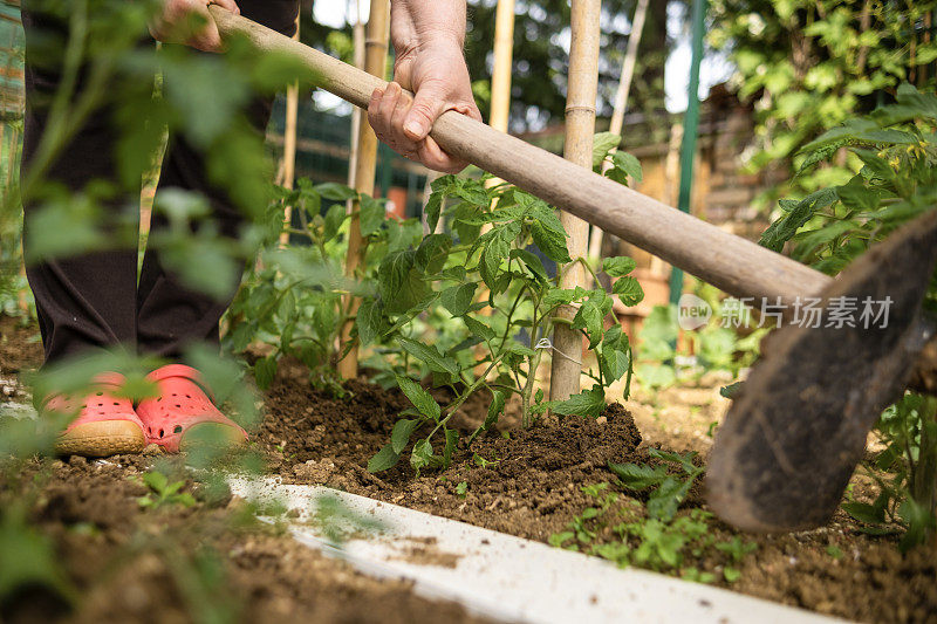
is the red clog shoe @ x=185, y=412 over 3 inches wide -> yes
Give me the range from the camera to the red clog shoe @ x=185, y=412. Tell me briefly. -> Measured from the camera, the red clog shoe @ x=185, y=412 is 1.311 metres away.
